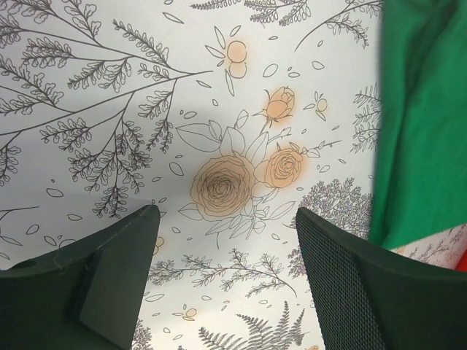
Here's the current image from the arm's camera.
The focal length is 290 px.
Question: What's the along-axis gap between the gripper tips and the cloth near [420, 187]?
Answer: 5.9 cm

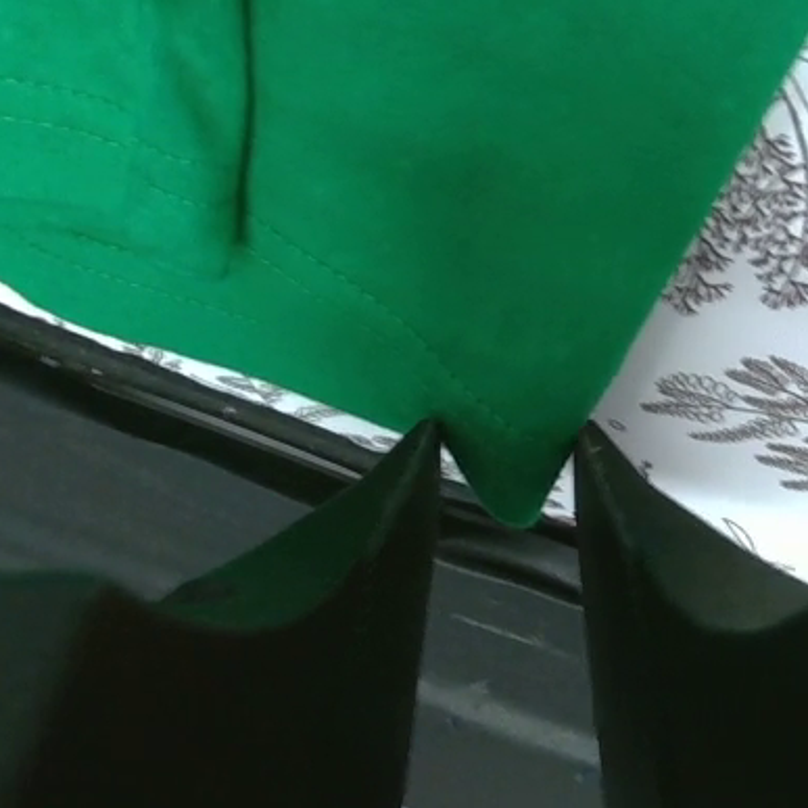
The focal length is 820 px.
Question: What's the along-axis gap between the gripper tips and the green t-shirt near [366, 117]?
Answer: 2.1 cm

